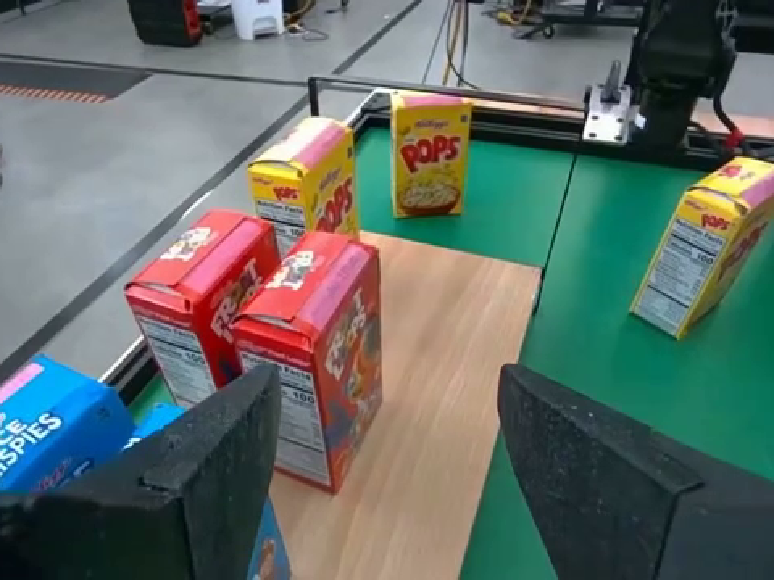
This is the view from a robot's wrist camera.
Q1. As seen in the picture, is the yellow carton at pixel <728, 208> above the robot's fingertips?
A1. Yes

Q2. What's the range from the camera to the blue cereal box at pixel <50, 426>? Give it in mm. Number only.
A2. 184

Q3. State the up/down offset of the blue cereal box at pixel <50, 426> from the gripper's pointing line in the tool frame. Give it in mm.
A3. 51 down

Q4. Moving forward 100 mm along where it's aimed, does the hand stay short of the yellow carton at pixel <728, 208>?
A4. Yes

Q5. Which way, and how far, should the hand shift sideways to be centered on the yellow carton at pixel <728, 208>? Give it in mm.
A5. 243 to the right

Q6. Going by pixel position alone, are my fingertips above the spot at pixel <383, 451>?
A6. Yes

